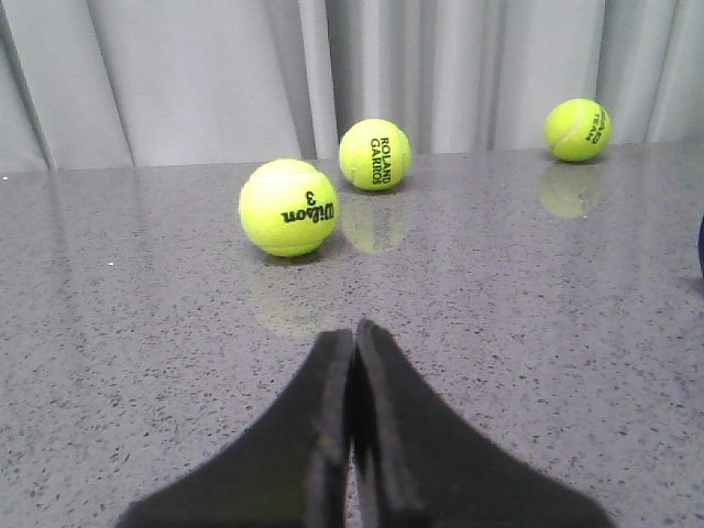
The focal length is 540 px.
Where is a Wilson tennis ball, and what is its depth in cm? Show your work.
Pixel: (287, 197)
Opposite edges: (239, 207), (337, 207)
Span in the image = 337 - 239 = 98 px
Real span: about 6.6 cm
Distance from the camera = focal length * real span / span in the image = 540 * 6.6 / 98 = 36.4 cm
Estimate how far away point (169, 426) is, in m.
0.228
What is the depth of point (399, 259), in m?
0.373
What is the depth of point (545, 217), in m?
0.434
